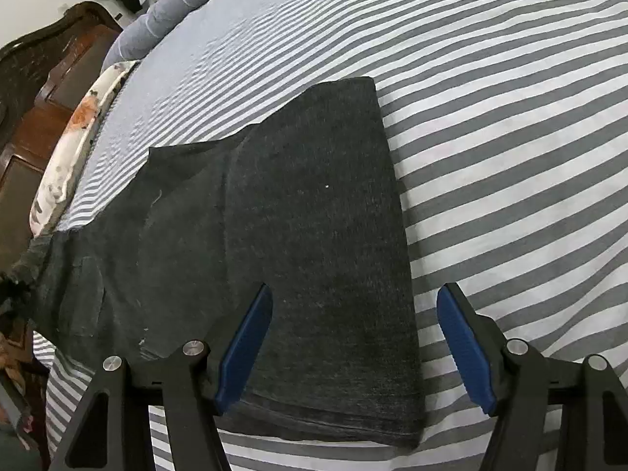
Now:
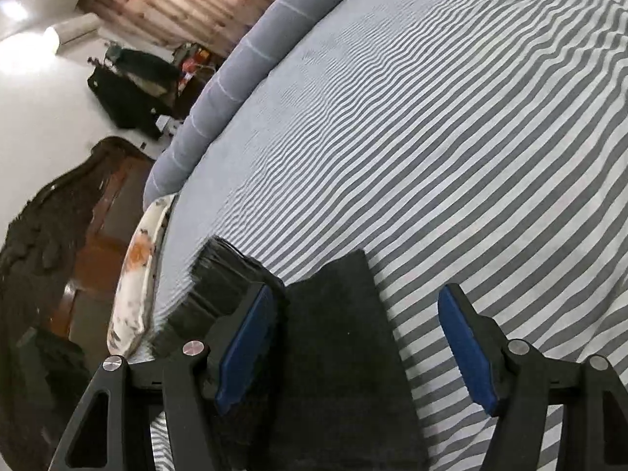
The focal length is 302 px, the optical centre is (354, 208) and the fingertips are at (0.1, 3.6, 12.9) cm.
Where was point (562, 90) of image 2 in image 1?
out of view
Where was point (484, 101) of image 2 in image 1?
out of view
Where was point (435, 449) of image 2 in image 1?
[435, 400]
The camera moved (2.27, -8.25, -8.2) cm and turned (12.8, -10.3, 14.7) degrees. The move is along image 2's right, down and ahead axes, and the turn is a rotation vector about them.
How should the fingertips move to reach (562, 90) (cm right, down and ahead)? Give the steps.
Match in image 1: out of view, so can't triangulate
Depth by eye ≈ 21.0 cm
Right of the camera ≈ 18.8 cm
Down from the camera ≈ -10.7 cm
From the fingertips = (right, down, depth) - fingertips = (18.8, -10.7, 21.0) - (0.1, 3.6, 12.9) = (18.7, -14.3, 8.1) cm
Between the fingers? no
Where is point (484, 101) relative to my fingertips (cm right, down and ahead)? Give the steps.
Match in image 1: out of view, so can't triangulate
Depth by eye ≈ 26.7 cm
Right of the camera ≈ 12.9 cm
Down from the camera ≈ -10.6 cm
From the fingertips = (right, down, depth) - fingertips = (12.9, -10.6, 26.7) - (0.1, 3.6, 12.9) = (12.8, -14.2, 13.8) cm
Between the fingers? no
